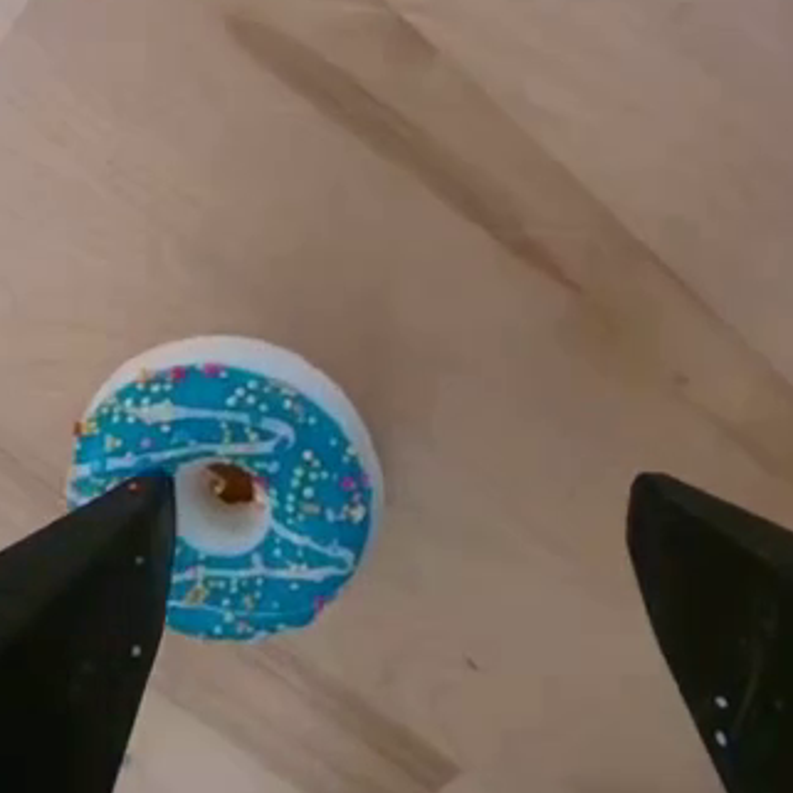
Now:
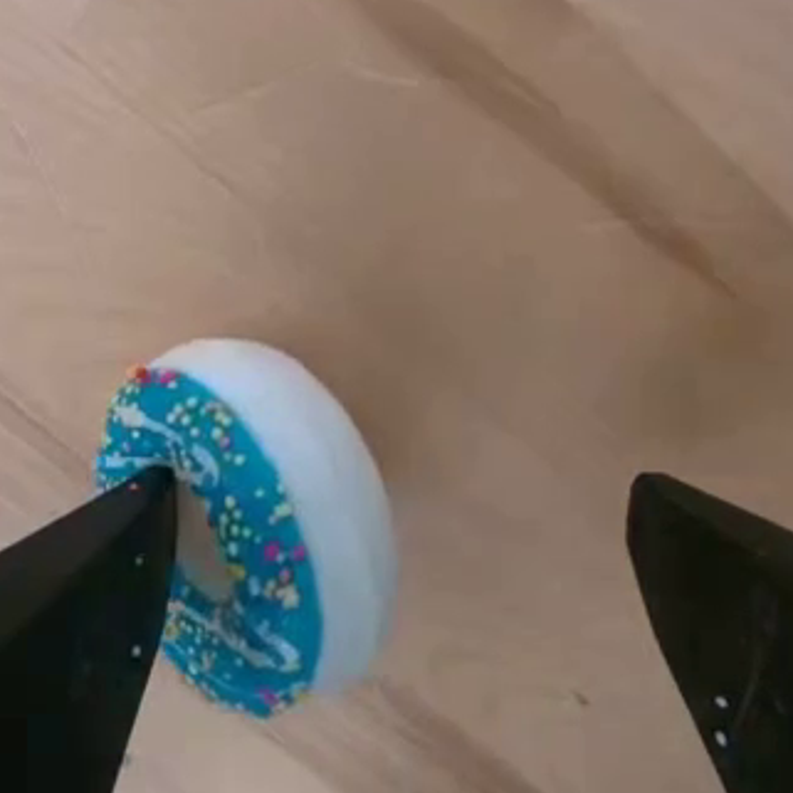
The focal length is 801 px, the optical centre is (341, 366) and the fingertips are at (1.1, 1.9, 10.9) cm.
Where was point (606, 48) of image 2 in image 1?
[465, 82]
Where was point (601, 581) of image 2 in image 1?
[494, 555]
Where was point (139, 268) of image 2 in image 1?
[68, 282]
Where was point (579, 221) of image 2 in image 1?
[451, 233]
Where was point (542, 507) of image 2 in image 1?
[438, 489]
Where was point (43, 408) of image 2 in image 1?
out of view
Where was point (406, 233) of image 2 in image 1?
[304, 244]
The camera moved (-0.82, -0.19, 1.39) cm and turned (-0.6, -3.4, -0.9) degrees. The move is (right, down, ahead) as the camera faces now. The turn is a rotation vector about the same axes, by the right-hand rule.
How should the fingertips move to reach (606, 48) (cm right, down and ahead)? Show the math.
Same point in image 1: (465, 82)
Lens distortion: small
With the camera's turn undone = (465, 82) rotated by (0.6, 3.4, 0.9) degrees = (519, 72)
Shift in x = 519 - 606 = -87 px
Pixels from centre = 519 - 341 = 178 px
Depth = (focal length * move right - pixels from centre * move ahead) / shift = (801 * (-0.82) - 178 * 1.39) / (-87) = (-656.82 - 247.42) / (-87) = -904.24 / (-87) = 10.4 cm
Right of the camera = (x - centre x) * depth / focal length = (606 - 341) * 10.4 / 801 = 3.4 cm
Down from the camera = (y - centre y) * depth / focal length = (48 - 366) * 10.4 / 801 = -4.1 cm
From the fingertips = (right, down, depth) - fingertips = (3.4, -4.1, 10.4) - (1.1, 1.9, 10.9) = (2.3, -6.0, -0.5) cm
If I closed now, would that point be between the fingertips? no
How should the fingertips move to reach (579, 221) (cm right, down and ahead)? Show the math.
Same point in image 1: (451, 233)
Lens distortion: small
With the camera's turn undone = (451, 233) rotated by (0.6, 3.4, 0.9) degrees = (502, 225)
Shift in x = 502 - 579 = -77 px
Pixels from centre = 502 - 341 = 161 px
Depth = (focal length * move right - pixels from centre * move ahead) / shift = (801 * (-0.82) - 161 * 1.39) / (-77) = (-656.82 - 223.79) / (-77) = -880.61 / (-77) = 11.4 cm
Right of the camera = (x - centre x) * depth / focal length = (579 - 341) * 11.4 / 801 = 3.4 cm
Down from the camera = (y - centre y) * depth / focal length = (221 - 366) * 11.4 / 801 = -2.1 cm
From the fingertips = (right, down, depth) - fingertips = (3.4, -2.1, 11.4) - (1.1, 1.9, 10.9) = (2.3, -4.0, 0.5) cm
If I closed now, would that point be between the fingertips? no
